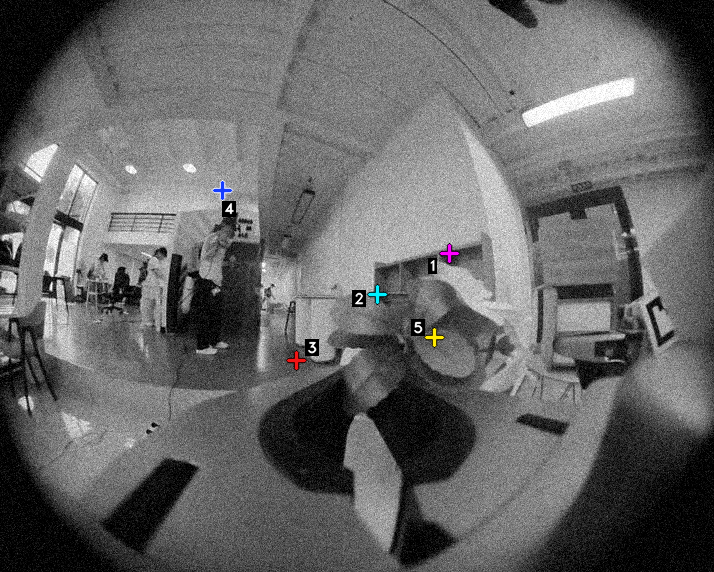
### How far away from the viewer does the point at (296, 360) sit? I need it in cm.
172 cm

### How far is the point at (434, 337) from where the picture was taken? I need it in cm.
9 cm

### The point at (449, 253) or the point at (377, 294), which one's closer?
the point at (449, 253)

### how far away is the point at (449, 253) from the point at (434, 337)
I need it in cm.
90 cm

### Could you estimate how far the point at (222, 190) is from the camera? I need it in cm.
275 cm

